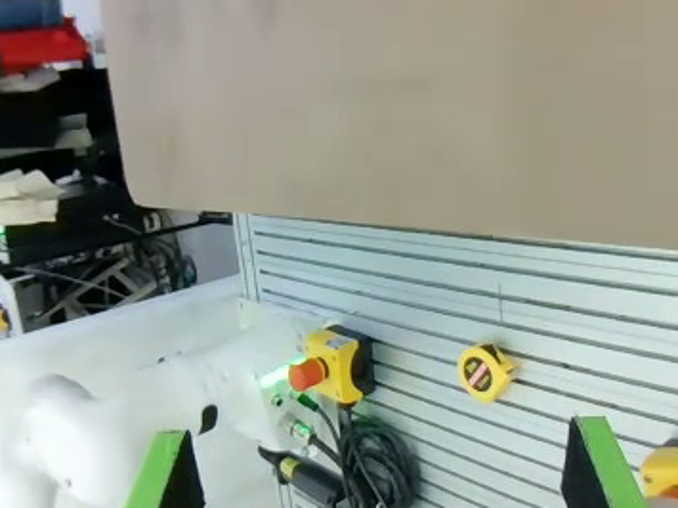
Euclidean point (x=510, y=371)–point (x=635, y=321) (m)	0.16
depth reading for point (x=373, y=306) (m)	0.86
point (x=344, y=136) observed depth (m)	0.62
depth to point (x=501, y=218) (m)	0.50
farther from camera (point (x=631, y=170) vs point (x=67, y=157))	point (x=67, y=157)
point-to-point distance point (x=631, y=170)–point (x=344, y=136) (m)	0.28
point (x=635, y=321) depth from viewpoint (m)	0.58
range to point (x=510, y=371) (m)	0.70
